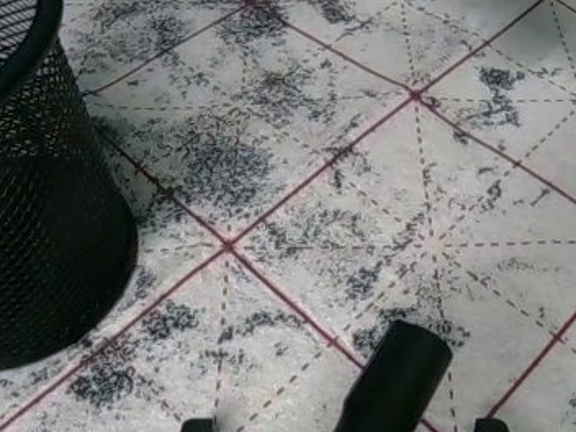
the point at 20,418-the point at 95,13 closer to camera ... The point at 20,418.
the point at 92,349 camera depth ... 20.1cm.
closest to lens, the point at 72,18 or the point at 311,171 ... The point at 311,171.
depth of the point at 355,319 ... 20.3cm.
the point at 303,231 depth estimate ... 22.4cm.
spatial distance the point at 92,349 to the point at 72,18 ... 17.0cm.
